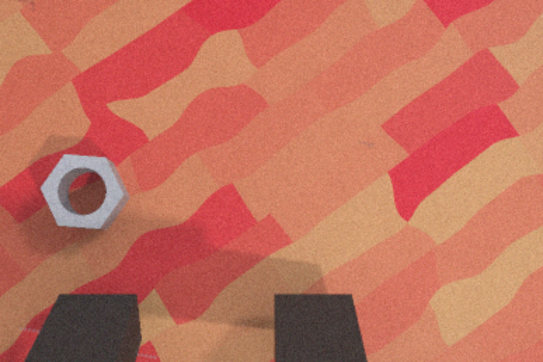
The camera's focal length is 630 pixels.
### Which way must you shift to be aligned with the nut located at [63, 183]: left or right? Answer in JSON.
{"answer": "left"}

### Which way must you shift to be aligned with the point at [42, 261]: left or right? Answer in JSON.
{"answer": "left"}

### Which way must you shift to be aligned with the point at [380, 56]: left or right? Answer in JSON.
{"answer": "right"}

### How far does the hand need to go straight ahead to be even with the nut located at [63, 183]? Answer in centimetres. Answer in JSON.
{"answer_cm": 1.0}

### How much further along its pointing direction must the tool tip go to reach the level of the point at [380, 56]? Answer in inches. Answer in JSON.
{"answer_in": 1.1}

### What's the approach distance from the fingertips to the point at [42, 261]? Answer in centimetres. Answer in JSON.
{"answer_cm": 0.7}

